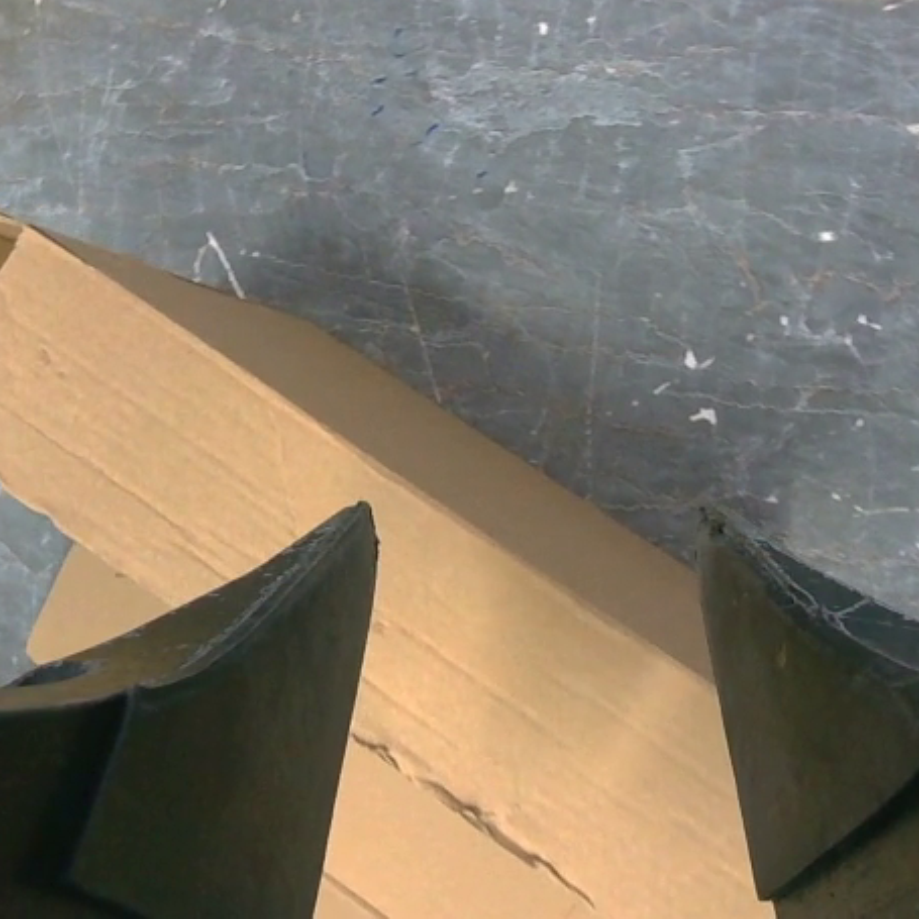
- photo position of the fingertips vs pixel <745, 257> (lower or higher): lower
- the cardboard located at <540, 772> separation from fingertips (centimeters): 6
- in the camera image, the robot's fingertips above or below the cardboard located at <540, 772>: above
